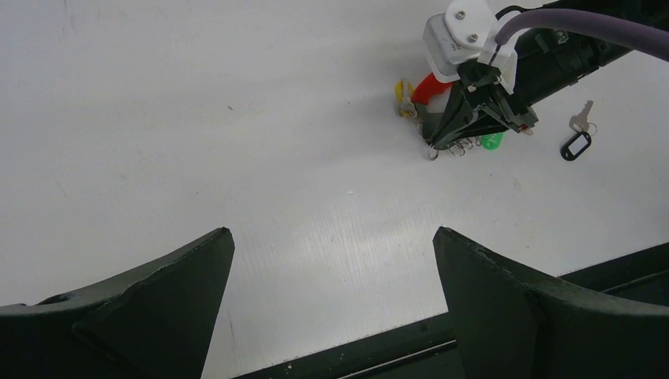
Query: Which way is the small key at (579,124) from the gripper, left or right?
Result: Right
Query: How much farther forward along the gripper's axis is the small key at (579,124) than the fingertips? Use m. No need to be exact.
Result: 0.27 m
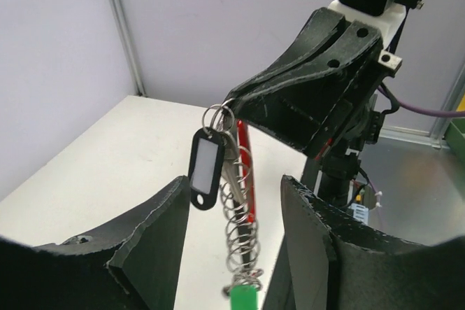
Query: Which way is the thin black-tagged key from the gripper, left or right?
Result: Left
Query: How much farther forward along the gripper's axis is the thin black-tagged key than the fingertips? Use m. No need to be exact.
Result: 0.02 m
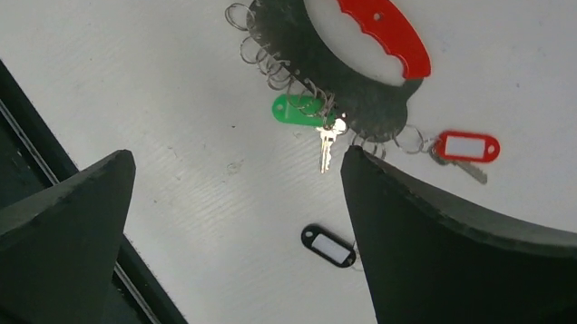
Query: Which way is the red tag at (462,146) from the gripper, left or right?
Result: Right
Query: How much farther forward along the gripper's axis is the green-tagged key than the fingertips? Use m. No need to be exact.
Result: 0.11 m
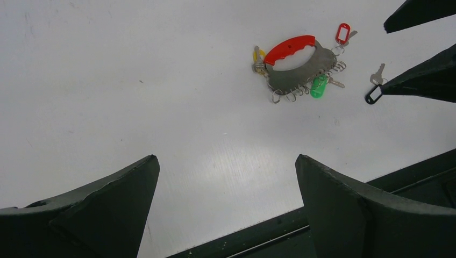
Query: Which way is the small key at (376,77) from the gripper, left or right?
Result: Right
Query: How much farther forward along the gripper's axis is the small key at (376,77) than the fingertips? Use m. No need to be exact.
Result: 0.29 m
